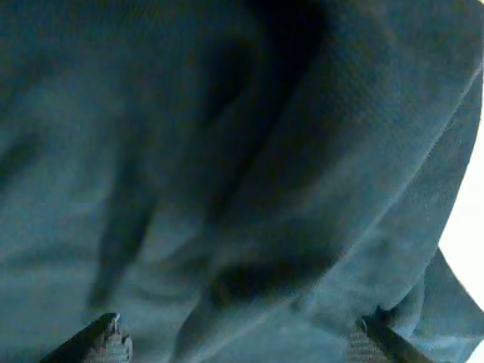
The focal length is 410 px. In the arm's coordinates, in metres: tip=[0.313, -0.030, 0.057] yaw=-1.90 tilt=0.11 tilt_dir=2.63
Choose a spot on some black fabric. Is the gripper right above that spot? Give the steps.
Black fabric: pixel (158, 139)
Where the gripper would land: (240, 193)
Offset right in the image ~ -0.029 m
Offset up in the image ~ 0.020 m
Image right, in the arm's axes = (cos(yaw), sin(yaw)) = (cos(-1.90), sin(-1.90)) = (-0.323, -0.946)
Image up, in the arm's axes = (-sin(yaw), cos(yaw)) = (0.946, -0.323)
Move = offset right * image right + offset up * image up = -0.029 * (-0.323, -0.946) + 0.020 * (0.946, -0.323) = (0.028, 0.021) m
Goal = tip + move = (0.313, -0.030) + (0.028, 0.021) = (0.341, -0.009) m
Length of the move = sqrt(0.028**2 + 0.021**2) = 0.035 m
Lined up (within 0.02 m)? 0.035 >= 0.02, so no
